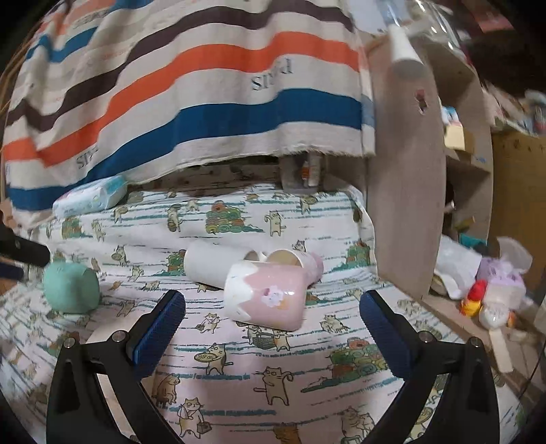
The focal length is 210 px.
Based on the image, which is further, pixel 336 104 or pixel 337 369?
pixel 336 104

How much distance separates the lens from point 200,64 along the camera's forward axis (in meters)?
0.28

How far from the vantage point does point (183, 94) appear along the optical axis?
0.30m

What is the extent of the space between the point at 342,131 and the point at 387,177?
4.81 inches

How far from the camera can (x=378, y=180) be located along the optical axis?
37.9cm

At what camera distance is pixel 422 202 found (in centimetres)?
27.1

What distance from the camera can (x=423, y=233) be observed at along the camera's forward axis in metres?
0.28

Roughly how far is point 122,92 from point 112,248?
1.201 feet

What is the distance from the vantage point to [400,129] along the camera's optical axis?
28.7cm

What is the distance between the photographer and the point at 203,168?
1.691 feet

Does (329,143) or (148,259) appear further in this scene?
(148,259)

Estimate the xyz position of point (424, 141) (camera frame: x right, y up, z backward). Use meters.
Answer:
(0.236, 0.139, -0.242)

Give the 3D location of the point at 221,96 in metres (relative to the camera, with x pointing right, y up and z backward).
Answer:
(-0.095, 0.247, -0.323)

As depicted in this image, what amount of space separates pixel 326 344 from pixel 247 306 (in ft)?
0.35

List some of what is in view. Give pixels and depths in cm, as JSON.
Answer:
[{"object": "white cup", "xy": [215, 265], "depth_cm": 32.5}, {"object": "striped curtain", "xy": [191, 89], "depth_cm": 29.7}, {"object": "pink cup", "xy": [270, 295], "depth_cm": 22.3}]

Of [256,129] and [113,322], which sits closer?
[113,322]

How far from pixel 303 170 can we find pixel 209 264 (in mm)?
242

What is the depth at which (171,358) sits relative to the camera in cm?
19.1
